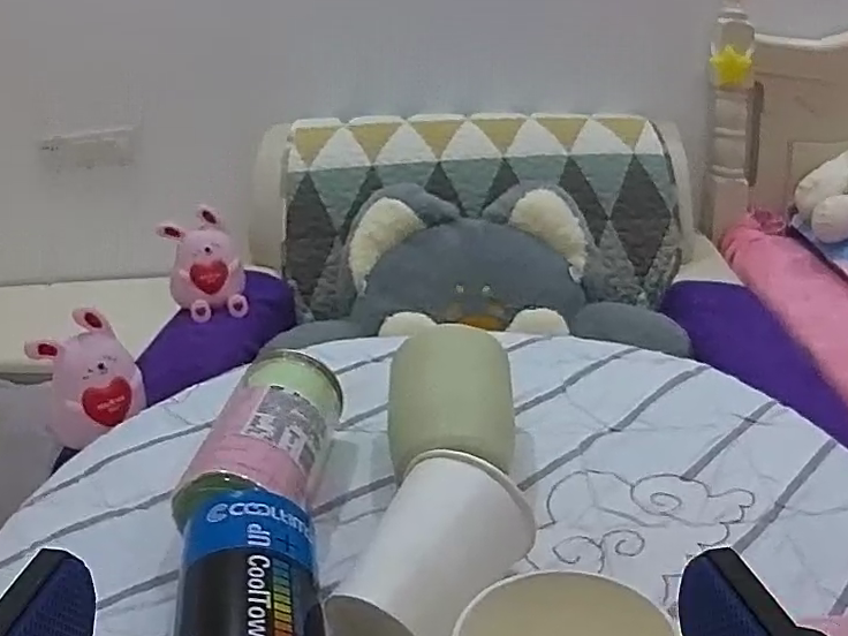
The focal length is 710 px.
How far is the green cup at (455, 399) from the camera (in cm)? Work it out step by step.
Physical size ≈ 7.0 cm
Edges: (389, 402), (512, 397)
Apparent size = √((512 - 389)² + (402 - 397)²) = 123 px
Depth = focal length × physical size / apparent size = 710 × 7.0 / 123 = 40.4 cm
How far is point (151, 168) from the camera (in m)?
1.353
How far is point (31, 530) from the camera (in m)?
0.382
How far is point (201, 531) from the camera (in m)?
0.301
